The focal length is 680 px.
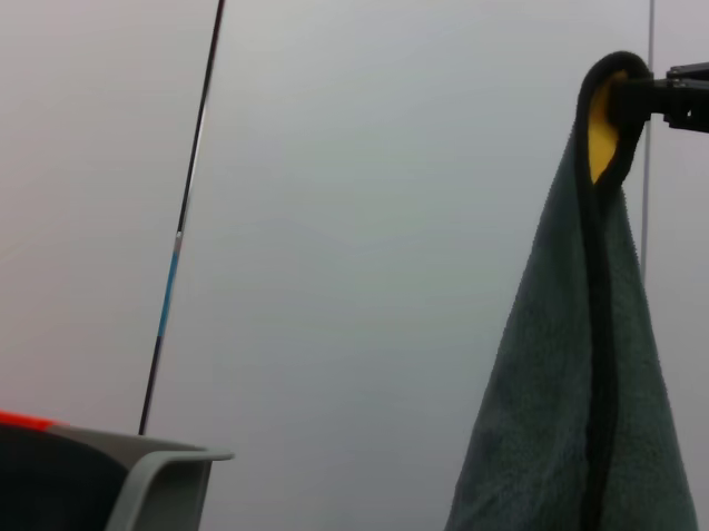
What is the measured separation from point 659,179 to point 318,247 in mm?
349

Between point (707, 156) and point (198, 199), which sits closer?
point (198, 199)

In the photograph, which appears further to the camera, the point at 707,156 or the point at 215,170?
the point at 707,156

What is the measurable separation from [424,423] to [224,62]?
1.004 feet

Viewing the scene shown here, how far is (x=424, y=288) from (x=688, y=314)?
276mm

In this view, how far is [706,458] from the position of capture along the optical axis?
1.985 feet

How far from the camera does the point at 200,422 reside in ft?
1.50

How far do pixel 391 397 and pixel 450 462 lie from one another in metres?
0.07

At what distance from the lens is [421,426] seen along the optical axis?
0.51 meters

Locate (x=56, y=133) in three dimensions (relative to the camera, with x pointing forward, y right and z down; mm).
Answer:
(450, -197, -87)

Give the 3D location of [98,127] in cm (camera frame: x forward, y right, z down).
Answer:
(46.0, -17.3, -9.3)

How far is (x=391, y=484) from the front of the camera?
1.630 ft

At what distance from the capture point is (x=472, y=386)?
52.9 cm

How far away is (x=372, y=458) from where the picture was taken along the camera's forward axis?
1.622 ft

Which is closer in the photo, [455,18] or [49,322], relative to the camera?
[49,322]

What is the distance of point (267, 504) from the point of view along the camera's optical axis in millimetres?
464

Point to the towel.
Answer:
[554, 421]

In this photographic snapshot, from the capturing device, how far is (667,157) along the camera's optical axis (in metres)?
0.65
